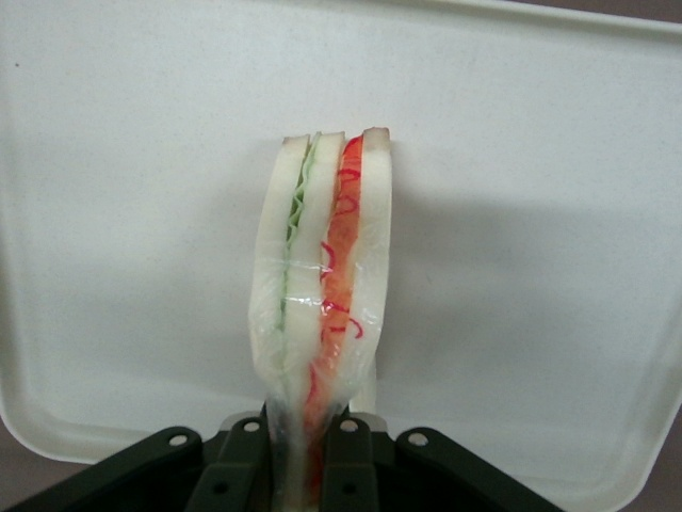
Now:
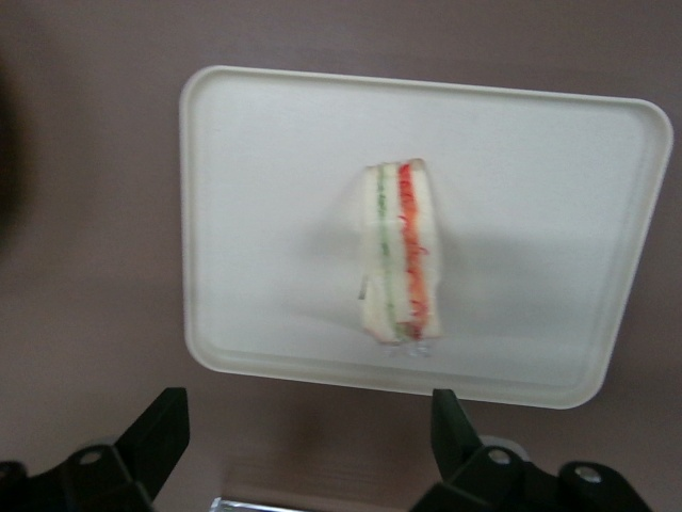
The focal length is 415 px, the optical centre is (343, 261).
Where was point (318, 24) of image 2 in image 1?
out of view
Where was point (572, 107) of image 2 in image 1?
[640, 43]
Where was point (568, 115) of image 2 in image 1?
[630, 59]
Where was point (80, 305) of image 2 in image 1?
out of view
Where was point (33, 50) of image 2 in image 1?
out of view
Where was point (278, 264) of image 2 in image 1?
[140, 296]
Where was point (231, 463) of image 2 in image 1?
out of view
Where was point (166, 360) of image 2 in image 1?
out of view
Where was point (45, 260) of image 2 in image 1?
out of view
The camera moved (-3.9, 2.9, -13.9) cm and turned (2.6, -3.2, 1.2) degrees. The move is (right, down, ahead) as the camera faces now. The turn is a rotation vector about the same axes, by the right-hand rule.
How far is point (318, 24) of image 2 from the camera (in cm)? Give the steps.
In image 1: out of view, so can't triangulate
Depth ~ 31.3 cm
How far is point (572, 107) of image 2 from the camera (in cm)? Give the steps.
In image 1: (640, 43)
Lens distortion: small
Without the rotation = (640, 43) rotated by (-2.6, 3.2, -1.2) degrees = (664, 51)
Parallax in x = 664 - 572 = 92 px
Pixels from centre = 664 - 343 = 321 px
Depth = (focal length * move right - pixels from centre * move ahead) / parallax = (415 * (-3.9) - 321 * (-13.9)) / 92 = (-1618.5 - (-4461.9)) / 92 = 2843.4 / 92 = 30.9 cm
